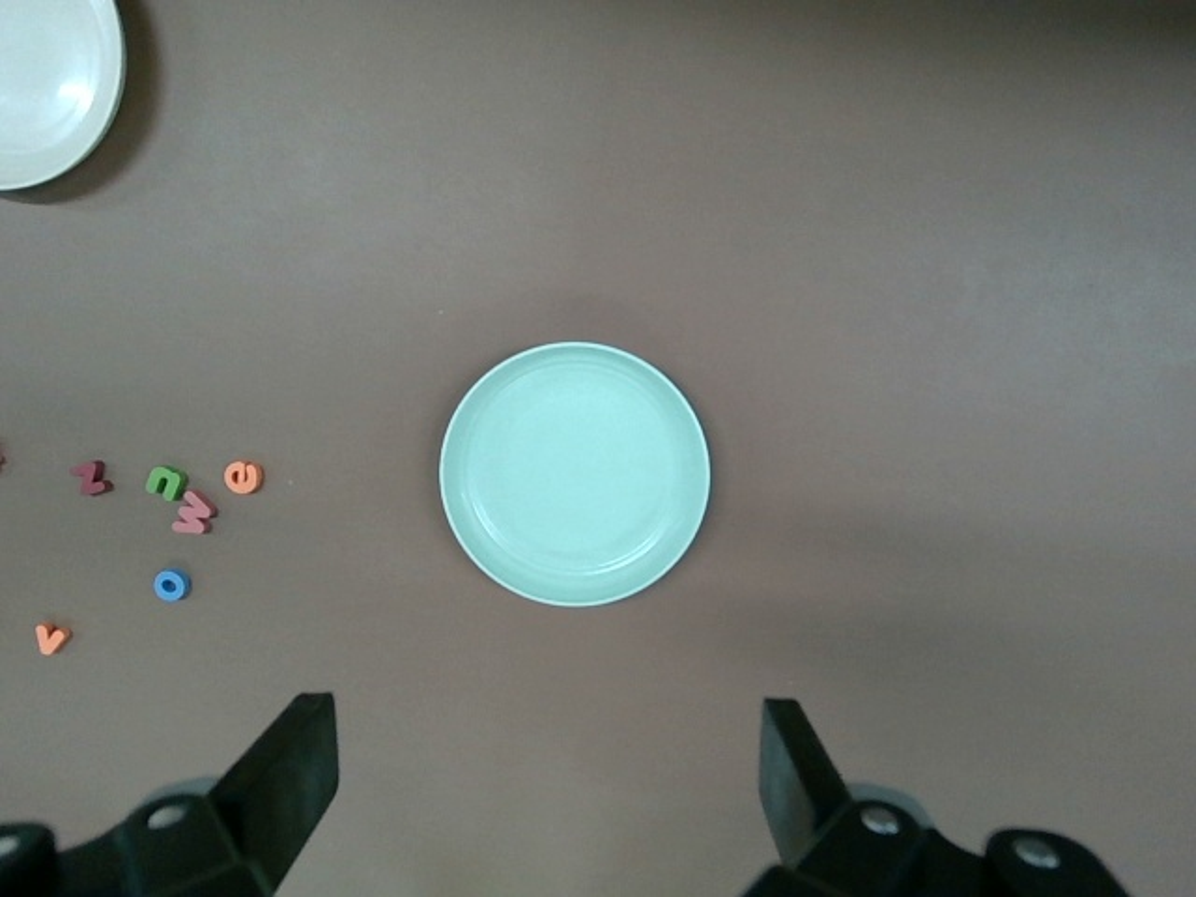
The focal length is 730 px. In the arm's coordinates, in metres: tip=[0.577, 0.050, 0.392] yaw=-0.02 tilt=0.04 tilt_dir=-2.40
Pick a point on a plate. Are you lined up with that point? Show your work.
Plate: at (574, 458)
Spot straight below the gripper: (598, 456)
Gap right in the image ≈ -0.019 m
Gap up in the image ≈ -0.001 m
Image right, in the arm's axes = (cos(yaw), sin(yaw)) = (cos(-0.02), sin(-0.02)) = (1.000, -0.020)
Image up, in the arm's axes = (-sin(yaw), cos(yaw)) = (0.020, 1.000)
Move = gap right * image right + gap up * image up = -0.019 * (1.000, -0.020) + (-0.001) * (0.020, 1.000) = (-0.019, -0.001) m
Goal = tip + move = (0.577, 0.050) + (-0.019, -0.001) = (0.558, 0.049) m
Length of the move = sqrt((-0.019)^2 + (-0.001)^2) = 0.019 m
Lined up (within 0.02 m)? 0.019 < 0.02, so yes
